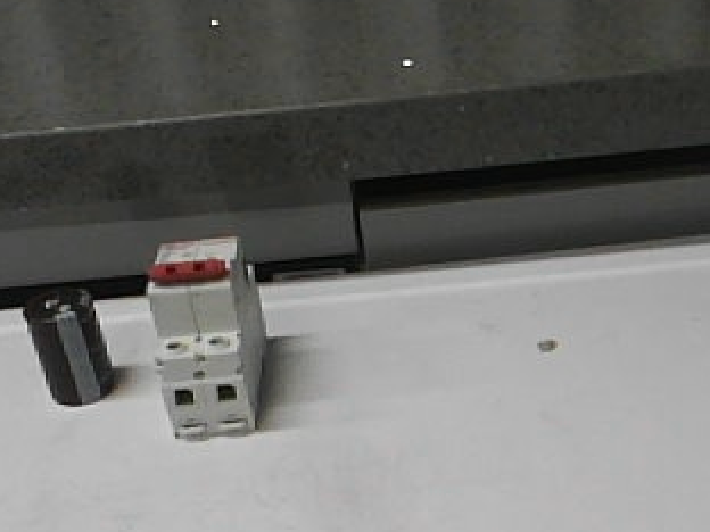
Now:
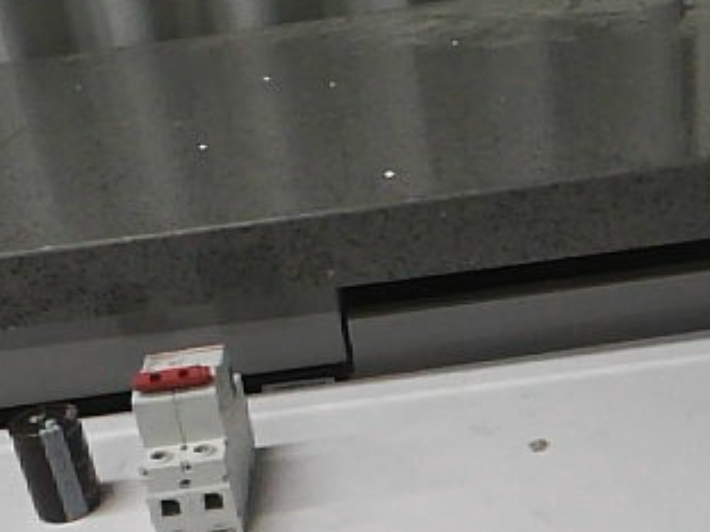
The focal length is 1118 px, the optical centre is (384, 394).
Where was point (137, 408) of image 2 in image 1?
[152, 298]
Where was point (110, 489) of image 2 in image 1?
[123, 374]
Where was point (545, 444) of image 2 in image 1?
[554, 344]
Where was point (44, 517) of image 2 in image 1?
[59, 400]
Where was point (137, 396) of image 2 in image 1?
[152, 287]
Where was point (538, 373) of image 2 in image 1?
[548, 272]
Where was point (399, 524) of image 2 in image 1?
[408, 420]
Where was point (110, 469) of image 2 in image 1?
[123, 353]
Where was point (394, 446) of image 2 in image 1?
[404, 342]
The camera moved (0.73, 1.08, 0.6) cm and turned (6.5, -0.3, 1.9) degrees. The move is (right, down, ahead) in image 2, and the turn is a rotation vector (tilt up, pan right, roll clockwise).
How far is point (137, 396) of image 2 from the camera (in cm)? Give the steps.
Same point in image 1: (152, 287)
Lens distortion: small
Corrected for the turn = (152, 287) rotated by (-6.5, 0.3, -1.9) degrees = (158, 422)
Parallax in y = 422 − 396 = 26 px
Pixels from centre = 422 − 394 = 28 px
Depth = (focal length × move down − pixels from centre × move ahead) / parallax = (1118 × 1.08 − 28 × 0.6) / 26 = (1207.44 − 16.8) / 26 = 1190.64 / 26 = 45.8 cm
